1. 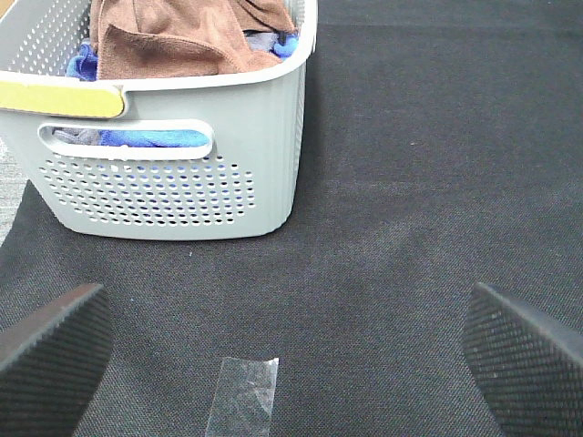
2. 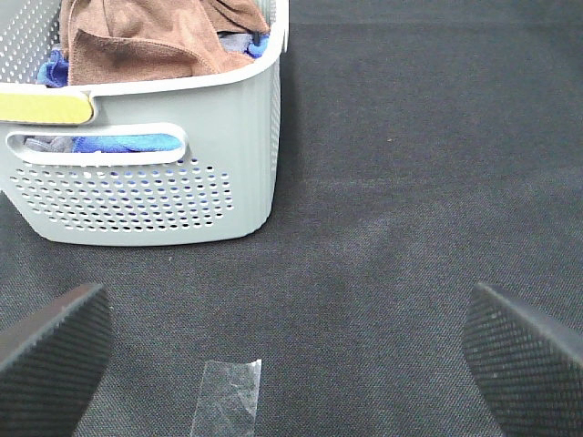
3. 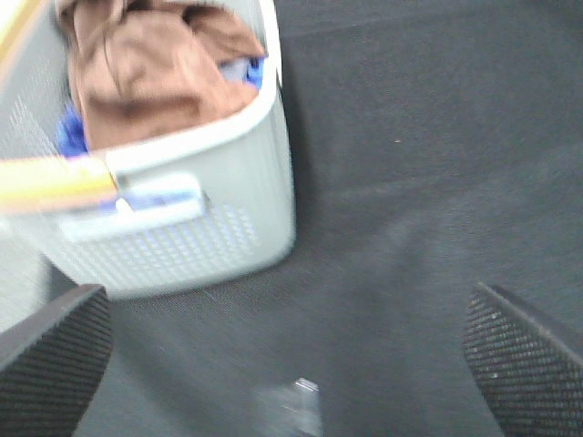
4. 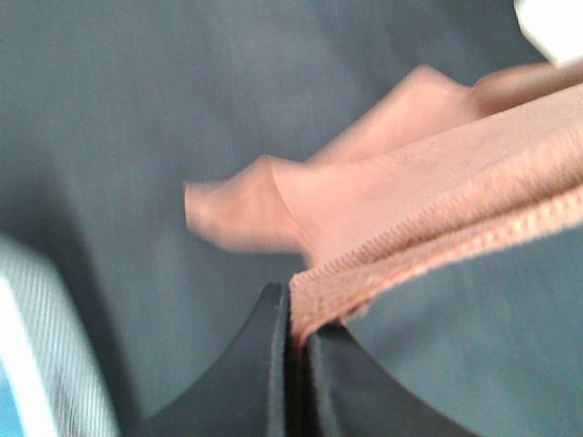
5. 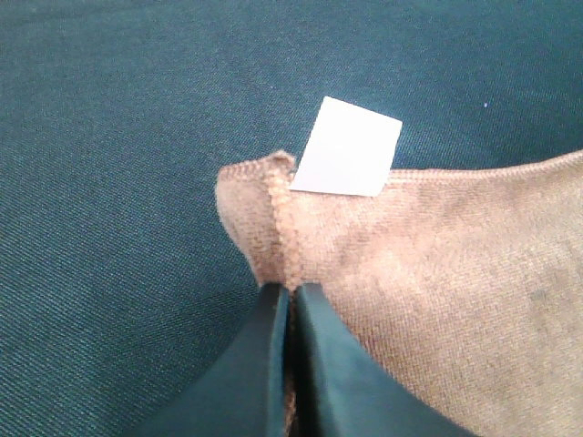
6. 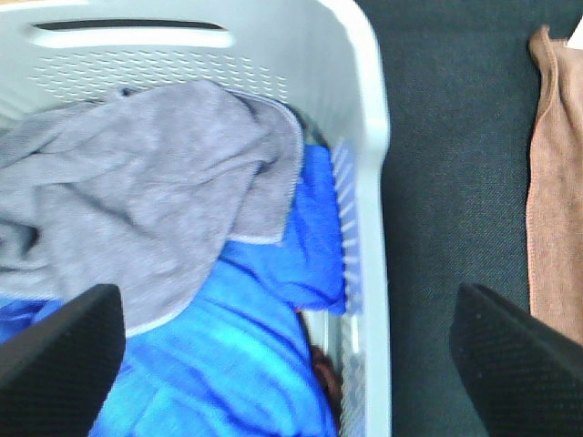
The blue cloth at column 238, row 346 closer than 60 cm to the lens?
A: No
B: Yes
B
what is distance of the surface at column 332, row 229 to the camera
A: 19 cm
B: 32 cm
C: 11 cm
B
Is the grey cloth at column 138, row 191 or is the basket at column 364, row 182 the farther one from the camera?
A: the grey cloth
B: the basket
A
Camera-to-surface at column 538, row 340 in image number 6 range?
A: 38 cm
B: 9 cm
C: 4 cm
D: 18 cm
B
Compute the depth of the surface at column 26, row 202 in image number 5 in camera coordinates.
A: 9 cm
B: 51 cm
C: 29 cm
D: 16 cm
C
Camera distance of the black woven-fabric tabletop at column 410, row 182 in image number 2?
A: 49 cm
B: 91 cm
A
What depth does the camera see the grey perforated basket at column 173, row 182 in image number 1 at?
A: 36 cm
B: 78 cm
A
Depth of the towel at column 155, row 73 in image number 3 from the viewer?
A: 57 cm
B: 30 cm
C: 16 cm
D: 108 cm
A
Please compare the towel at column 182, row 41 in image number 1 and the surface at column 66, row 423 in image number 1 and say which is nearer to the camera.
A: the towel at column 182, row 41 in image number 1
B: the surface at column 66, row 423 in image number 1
B
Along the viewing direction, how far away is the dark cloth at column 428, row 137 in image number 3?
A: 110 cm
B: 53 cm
B
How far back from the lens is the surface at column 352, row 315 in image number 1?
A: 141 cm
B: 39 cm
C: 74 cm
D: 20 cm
B
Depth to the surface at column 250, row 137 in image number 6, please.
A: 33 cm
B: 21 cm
A
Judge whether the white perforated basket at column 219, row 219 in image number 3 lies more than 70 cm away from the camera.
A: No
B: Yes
A
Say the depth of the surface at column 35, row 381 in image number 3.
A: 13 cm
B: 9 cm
B
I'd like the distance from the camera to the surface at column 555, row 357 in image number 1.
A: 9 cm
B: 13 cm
A
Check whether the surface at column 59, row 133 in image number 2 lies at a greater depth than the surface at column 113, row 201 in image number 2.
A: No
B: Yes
A
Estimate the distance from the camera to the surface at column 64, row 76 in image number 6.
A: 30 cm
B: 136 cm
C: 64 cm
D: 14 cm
A
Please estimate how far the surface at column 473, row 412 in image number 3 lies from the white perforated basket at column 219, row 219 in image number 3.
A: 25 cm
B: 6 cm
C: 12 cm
A
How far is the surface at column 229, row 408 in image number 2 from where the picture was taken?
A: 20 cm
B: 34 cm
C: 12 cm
B
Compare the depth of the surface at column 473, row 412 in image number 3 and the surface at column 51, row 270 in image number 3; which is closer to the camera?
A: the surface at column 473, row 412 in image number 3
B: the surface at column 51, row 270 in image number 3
A
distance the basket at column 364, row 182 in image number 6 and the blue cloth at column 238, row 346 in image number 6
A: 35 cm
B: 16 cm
B
